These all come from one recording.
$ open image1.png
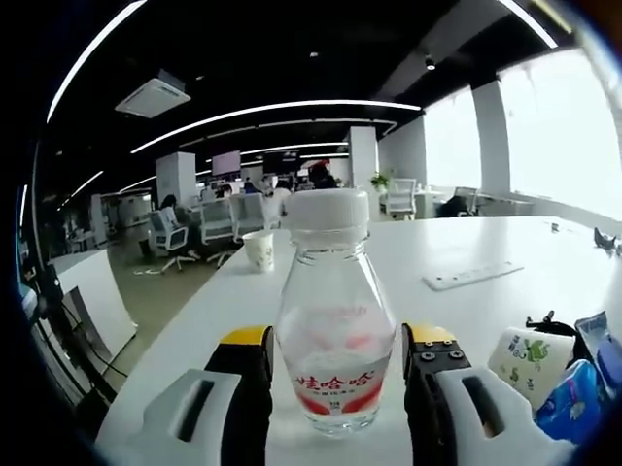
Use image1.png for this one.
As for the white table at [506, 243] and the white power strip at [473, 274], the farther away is the white table.
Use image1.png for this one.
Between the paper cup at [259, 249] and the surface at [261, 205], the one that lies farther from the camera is the surface at [261, 205].
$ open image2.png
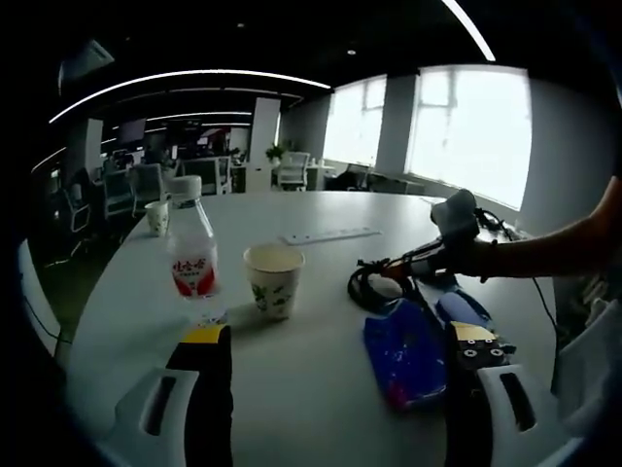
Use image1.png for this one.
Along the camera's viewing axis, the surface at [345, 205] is 0.07 meters out.
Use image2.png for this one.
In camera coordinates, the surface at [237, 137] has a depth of 4.90 meters.
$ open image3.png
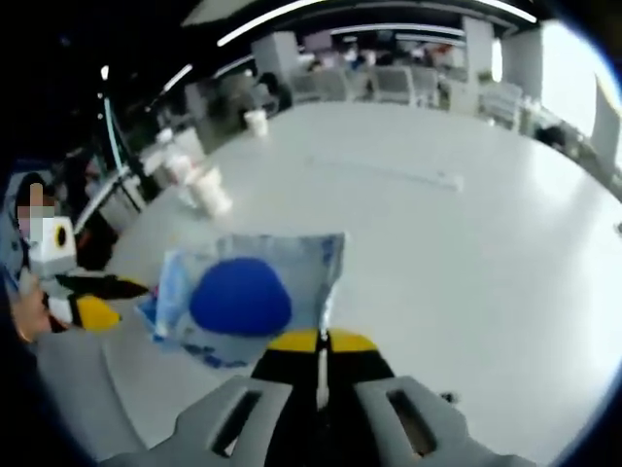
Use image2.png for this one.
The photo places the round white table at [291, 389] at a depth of 0.16 meters.
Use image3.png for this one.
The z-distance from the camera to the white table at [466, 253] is 0.20 meters.
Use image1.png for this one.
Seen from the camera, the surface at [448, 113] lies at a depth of 2.88 meters.
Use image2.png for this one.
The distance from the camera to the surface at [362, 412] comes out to 0.14 meters.
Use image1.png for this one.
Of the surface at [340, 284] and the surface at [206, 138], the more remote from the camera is the surface at [206, 138].
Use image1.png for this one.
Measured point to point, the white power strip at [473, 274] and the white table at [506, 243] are 0.33 meters apart.
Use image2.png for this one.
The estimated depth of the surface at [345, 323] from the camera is 0.25 meters.
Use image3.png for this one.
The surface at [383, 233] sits 0.24 meters from the camera.
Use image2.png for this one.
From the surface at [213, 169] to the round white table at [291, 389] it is 2.19 meters.
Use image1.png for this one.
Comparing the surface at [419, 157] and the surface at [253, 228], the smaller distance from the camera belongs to the surface at [253, 228].
